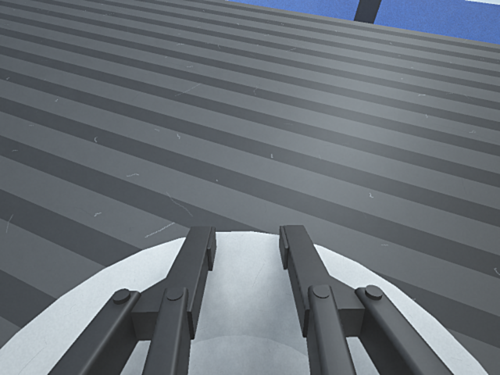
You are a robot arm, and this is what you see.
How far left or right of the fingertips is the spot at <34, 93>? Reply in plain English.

Measured sideways from the fingers, the position of the spot at <34, 93> is 19 centimetres left.

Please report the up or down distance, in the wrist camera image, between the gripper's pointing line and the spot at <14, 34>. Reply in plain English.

Seen from the wrist camera, the spot at <14, 34> sits off the gripper axis vertically, at 12 centimetres up.

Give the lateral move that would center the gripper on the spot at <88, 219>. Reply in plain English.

The sideways correction needed to align the end effector with the spot at <88, 219> is 9 centimetres left.

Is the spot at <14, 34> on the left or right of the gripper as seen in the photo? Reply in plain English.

Measured against the claw, the spot at <14, 34> lies left.

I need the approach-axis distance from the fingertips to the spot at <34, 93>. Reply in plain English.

Only counting the approach direction, the spot at <34, 93> is forward of the fingertip plane by 15 centimetres.

